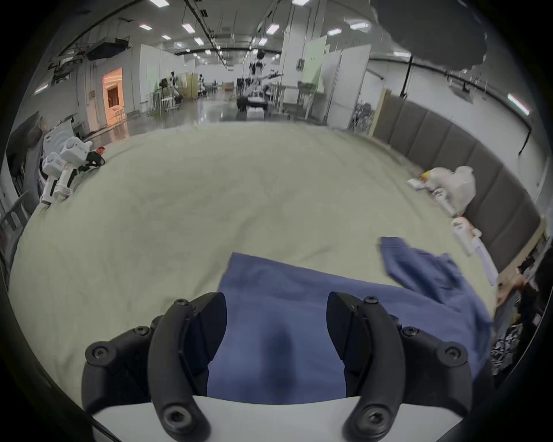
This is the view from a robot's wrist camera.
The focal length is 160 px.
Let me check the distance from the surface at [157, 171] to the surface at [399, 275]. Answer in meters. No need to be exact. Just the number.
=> 0.51
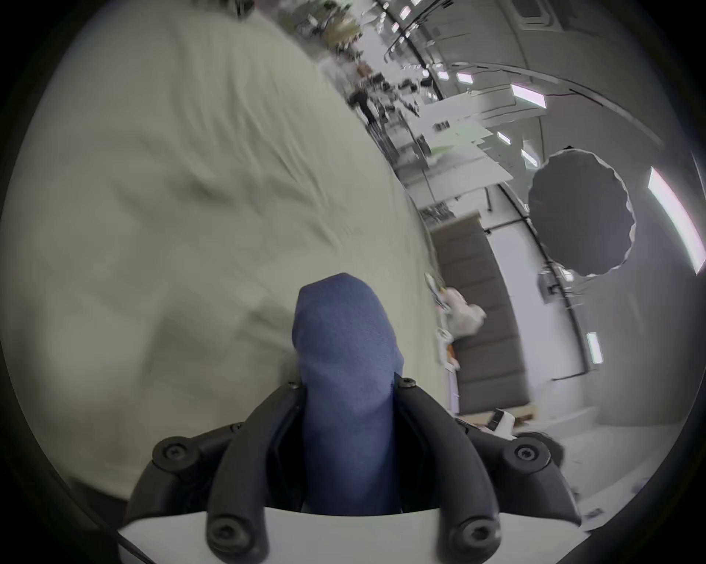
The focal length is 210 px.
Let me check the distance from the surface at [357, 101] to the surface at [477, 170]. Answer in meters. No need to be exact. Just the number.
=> 2.31
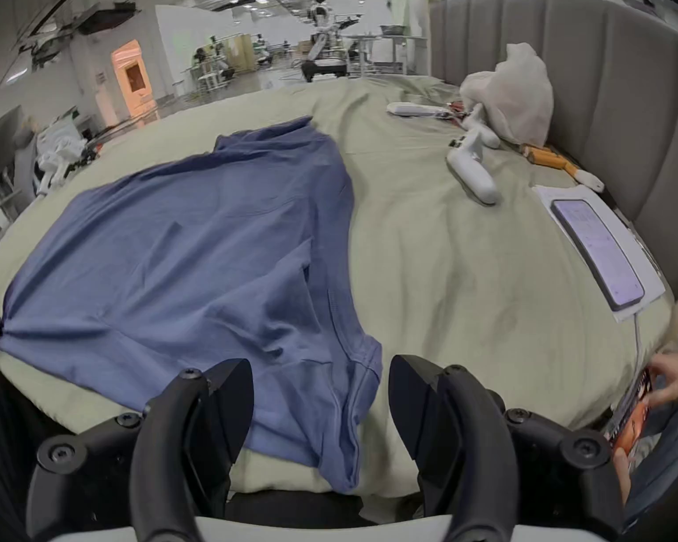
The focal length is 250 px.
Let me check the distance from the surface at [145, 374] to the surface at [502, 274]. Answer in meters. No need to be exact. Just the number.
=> 0.29
